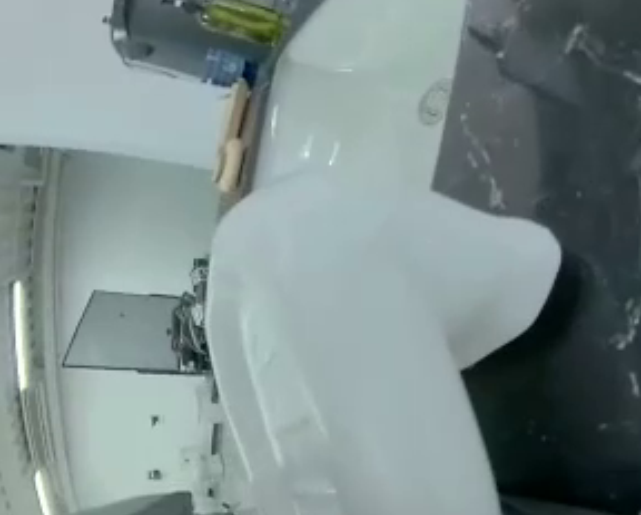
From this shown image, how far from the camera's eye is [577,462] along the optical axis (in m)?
0.065

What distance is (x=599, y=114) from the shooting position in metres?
0.080

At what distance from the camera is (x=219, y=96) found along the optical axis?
3.741ft

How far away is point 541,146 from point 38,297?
5495 mm

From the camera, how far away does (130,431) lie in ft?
15.335

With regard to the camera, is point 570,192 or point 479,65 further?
point 479,65

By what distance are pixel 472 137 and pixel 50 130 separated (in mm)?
1299

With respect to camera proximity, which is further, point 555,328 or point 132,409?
point 132,409

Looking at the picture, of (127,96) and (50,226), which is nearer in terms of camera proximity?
(127,96)

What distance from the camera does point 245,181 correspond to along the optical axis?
0.545 meters

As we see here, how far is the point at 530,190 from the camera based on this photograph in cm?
9.9

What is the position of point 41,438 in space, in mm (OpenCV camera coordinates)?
(-4101, 2381, 3552)

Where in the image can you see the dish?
(352,444)

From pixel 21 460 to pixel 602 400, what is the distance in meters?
5.573

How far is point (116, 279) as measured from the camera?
4.396 metres

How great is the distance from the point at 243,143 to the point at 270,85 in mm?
105

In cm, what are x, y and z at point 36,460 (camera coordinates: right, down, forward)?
(-408.7, 263.0, 333.0)

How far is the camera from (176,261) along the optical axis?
15.525ft
